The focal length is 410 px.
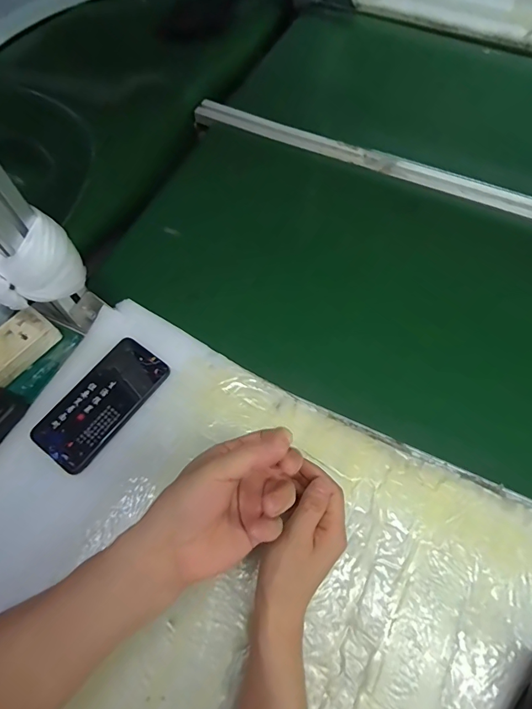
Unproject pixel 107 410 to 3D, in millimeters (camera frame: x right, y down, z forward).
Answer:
(-180, 64, 470)

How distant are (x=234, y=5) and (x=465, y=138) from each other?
603 mm

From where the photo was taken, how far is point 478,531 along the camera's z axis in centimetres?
42.2

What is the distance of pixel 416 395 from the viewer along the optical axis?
784 mm

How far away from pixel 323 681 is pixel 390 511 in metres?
0.164

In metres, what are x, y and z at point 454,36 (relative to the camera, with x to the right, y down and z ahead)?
(0.381, -0.643, 0.837)

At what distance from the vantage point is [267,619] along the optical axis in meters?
0.331

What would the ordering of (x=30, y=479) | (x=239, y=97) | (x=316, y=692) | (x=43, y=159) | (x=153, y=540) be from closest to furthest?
1. (x=153, y=540)
2. (x=316, y=692)
3. (x=30, y=479)
4. (x=43, y=159)
5. (x=239, y=97)

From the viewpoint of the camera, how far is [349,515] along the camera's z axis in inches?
17.00

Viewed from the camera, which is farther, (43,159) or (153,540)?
(43,159)

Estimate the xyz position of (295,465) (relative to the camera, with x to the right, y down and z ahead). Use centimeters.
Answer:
(2.2, 8.2, 30.9)

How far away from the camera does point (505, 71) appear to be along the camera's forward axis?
0.783 metres

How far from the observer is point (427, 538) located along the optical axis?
419mm

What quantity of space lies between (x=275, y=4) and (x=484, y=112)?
0.526 m

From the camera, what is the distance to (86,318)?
1.718 ft

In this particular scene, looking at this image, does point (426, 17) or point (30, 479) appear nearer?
point (30, 479)

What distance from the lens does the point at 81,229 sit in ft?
2.083

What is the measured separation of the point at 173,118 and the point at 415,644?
0.818 m

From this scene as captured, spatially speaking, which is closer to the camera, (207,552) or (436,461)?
(207,552)

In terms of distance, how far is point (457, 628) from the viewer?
0.388 m

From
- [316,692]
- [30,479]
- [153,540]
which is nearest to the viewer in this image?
[153,540]

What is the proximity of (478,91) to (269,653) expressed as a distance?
94.0 cm

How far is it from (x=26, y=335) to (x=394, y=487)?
46.2 cm
